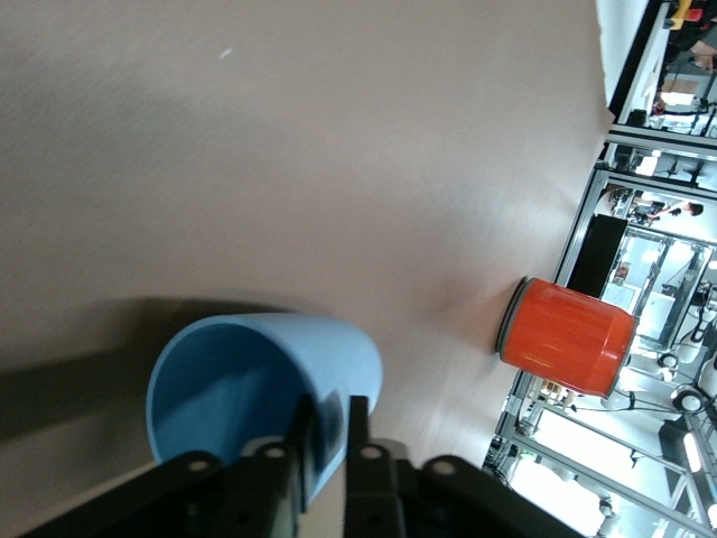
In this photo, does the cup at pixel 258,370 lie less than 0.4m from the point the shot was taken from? Yes.
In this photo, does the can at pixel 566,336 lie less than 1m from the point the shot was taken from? Yes.
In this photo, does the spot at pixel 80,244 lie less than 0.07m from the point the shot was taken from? No.
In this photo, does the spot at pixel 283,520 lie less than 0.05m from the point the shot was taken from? No.
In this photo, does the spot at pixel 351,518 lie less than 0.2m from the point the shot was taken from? Yes.
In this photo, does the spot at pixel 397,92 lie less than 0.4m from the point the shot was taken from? Yes.
